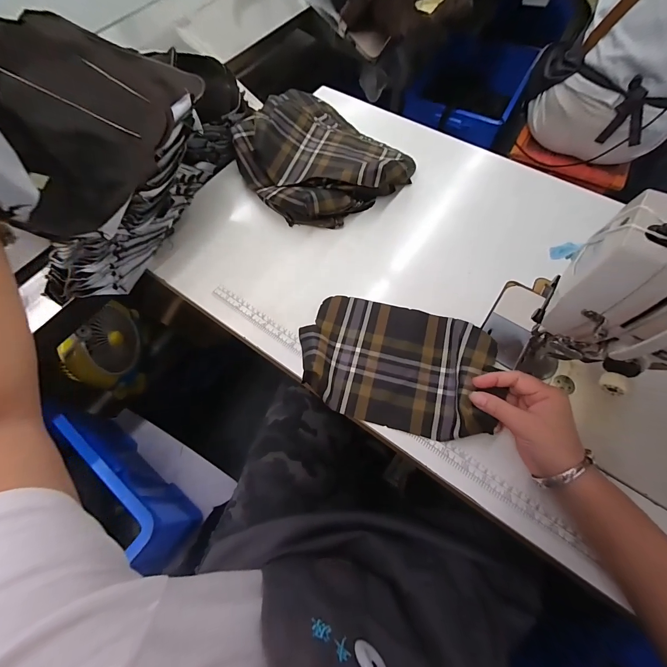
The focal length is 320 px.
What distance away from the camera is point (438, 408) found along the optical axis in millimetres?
387

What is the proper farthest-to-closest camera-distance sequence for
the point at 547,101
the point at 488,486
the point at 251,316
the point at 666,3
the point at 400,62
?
the point at 400,62
the point at 547,101
the point at 666,3
the point at 251,316
the point at 488,486

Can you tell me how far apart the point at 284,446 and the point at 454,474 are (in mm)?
266

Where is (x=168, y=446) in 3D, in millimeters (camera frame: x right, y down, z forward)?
(-371, 254, 711)

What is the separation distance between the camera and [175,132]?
410mm

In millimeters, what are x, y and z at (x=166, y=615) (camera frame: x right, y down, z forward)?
(-101, 169, 190)

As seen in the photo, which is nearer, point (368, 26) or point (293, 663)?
point (293, 663)

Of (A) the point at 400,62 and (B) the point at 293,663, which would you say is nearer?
(B) the point at 293,663

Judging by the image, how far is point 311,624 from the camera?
249 mm

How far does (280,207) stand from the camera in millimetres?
494

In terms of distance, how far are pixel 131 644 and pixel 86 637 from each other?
0.076ft

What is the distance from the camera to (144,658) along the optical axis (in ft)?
0.54

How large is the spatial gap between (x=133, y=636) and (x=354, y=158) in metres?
0.61

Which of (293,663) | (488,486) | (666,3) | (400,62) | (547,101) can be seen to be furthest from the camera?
(400,62)

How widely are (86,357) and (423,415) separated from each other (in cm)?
75.6

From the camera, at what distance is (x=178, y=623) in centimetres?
19.2

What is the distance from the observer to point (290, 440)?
51.3 cm

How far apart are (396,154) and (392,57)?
762 mm

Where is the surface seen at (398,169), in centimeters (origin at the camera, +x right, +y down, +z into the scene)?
(10.4, -26.5, 51.0)

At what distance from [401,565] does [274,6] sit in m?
1.31

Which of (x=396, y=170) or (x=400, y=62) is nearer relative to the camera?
(x=396, y=170)

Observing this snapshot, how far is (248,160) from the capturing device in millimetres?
529

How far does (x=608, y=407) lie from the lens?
0.39 meters
